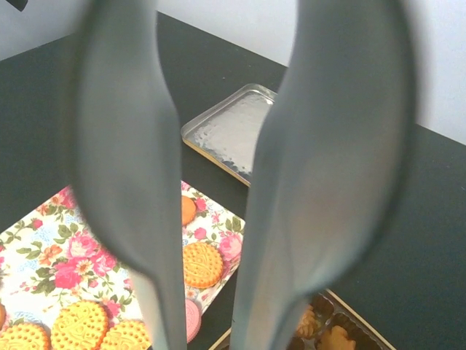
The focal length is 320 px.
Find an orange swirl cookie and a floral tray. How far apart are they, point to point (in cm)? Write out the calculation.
Orange swirl cookie: pixel (203, 262), depth: about 32.0 cm
Floral tray: pixel (57, 270), depth: about 31.6 cm
Difference in the image plane: about 14.7 cm
Depth difference = 32.0 - 31.6 = 0.4 cm
Straight-line distance = sqrt(difference in the image plane^2 + depth difference^2) = sqrt(14.7^2 + 0.4^2) = 14.7 cm
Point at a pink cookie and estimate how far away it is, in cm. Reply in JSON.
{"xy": [192, 311], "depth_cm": 28.9}
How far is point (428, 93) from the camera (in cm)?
50.3
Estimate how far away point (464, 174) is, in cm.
45.1
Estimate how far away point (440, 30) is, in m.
0.448
